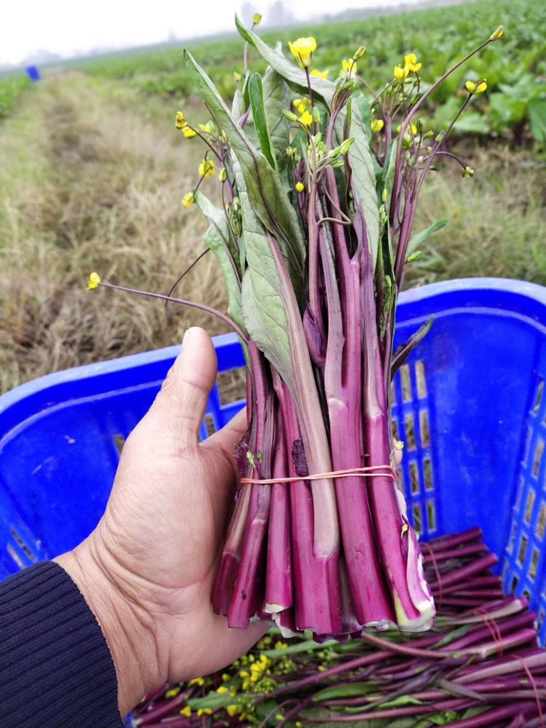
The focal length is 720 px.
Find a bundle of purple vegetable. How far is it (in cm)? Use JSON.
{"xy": [317, 336], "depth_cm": 37.1}
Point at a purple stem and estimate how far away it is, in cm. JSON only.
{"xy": [280, 533], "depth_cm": 35.5}
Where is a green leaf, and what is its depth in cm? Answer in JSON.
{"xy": [256, 177], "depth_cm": 35.0}
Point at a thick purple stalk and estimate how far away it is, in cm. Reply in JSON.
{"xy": [351, 446], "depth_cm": 35.2}
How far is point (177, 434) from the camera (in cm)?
41.0
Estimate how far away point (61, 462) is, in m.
0.47
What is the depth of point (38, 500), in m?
0.46
